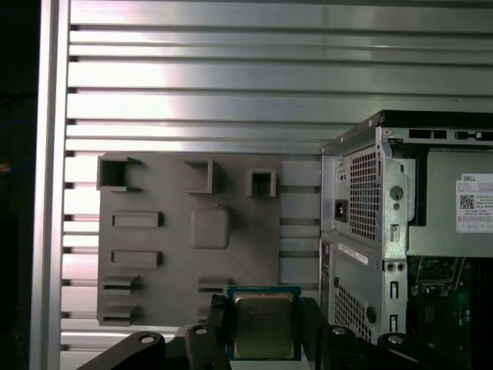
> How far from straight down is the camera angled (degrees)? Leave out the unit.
3
